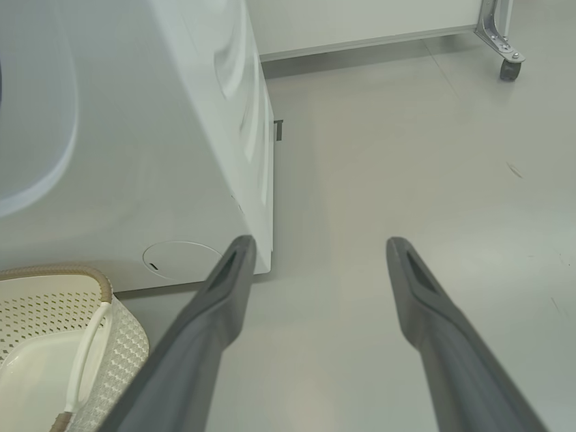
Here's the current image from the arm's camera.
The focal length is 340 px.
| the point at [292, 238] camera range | 61 centimeters |
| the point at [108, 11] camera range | 24 centimeters |
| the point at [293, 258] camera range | 58 centimeters |
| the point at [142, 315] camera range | 56 centimeters |
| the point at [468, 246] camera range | 54 centimeters |
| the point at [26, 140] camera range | 34 centimeters |
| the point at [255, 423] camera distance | 43 centimeters |
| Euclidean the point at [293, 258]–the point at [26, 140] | 39 centimeters |
